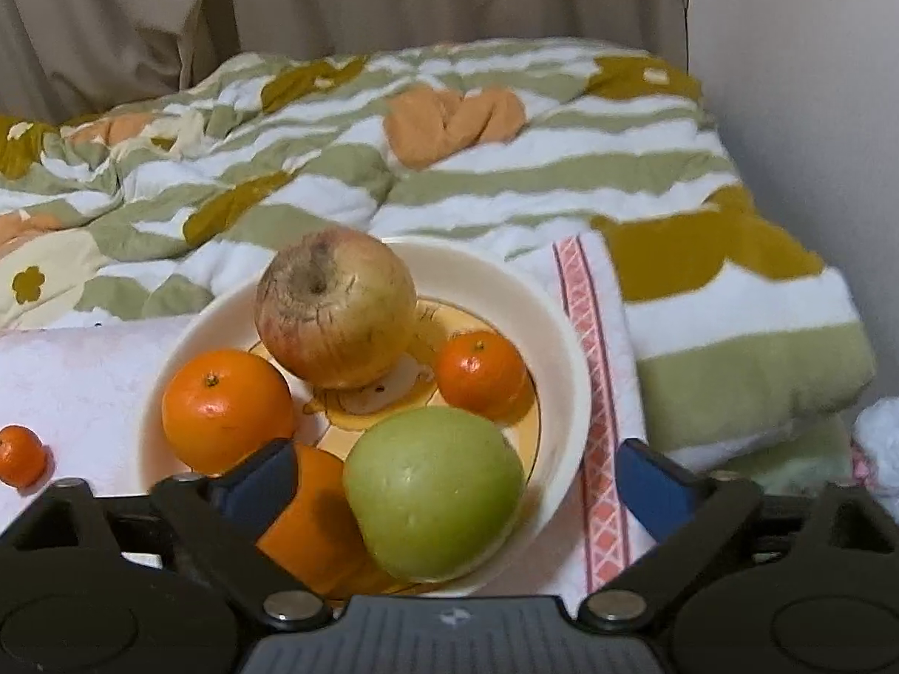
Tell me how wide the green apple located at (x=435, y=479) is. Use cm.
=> 5.2 cm
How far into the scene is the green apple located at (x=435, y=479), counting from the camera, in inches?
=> 5.9 in
